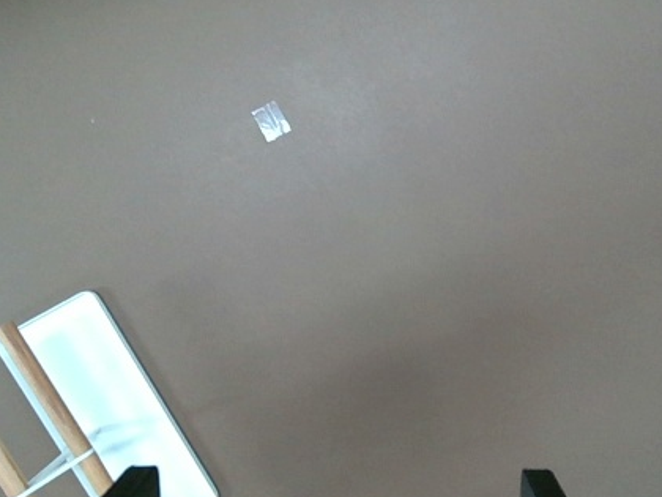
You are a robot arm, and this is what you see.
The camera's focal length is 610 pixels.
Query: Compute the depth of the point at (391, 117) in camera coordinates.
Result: 55.5cm from the camera.
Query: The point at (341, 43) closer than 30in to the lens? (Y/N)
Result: Y
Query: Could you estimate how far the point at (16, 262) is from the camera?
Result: About 59.4cm.
